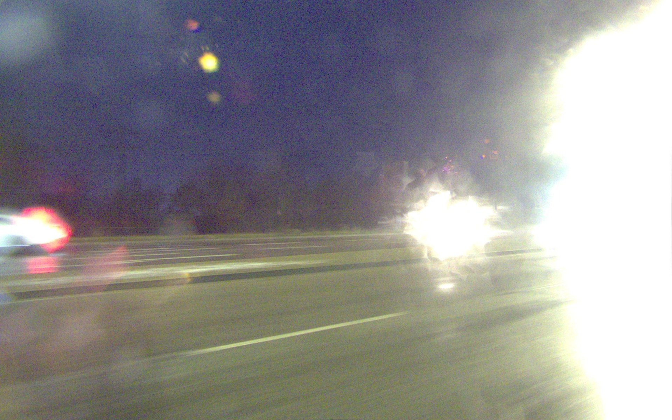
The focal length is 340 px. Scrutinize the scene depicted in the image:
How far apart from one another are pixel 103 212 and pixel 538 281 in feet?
192

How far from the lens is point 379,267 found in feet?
28.4

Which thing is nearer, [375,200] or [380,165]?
[380,165]

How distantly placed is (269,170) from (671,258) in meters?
27.2

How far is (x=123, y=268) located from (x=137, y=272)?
0.55 meters

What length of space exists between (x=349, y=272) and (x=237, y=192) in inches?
966

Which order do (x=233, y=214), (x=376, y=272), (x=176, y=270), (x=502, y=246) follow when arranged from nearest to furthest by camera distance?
(x=176, y=270), (x=376, y=272), (x=502, y=246), (x=233, y=214)

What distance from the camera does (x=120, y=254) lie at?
10848 millimetres

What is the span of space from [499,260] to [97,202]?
186 feet

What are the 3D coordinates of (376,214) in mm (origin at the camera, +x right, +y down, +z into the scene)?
(4148, 153, 37275)

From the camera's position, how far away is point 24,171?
26.5m

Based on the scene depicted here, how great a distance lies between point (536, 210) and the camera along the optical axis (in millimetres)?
48482

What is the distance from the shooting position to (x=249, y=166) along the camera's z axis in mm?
36942

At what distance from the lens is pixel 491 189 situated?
4955 centimetres

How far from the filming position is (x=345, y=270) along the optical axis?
8320mm

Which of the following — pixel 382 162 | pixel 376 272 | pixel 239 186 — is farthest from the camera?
pixel 239 186

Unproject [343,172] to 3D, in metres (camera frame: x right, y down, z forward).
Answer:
(0.73, -5.37, 48.47)

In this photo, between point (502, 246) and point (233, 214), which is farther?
point (233, 214)

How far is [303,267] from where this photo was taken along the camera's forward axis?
8168 mm

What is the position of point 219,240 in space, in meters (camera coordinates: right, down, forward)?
(-7.68, 1.74, 22.32)

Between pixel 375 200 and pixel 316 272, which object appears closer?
pixel 316 272

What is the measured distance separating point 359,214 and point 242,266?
2905 cm

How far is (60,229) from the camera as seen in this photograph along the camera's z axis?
45.1ft
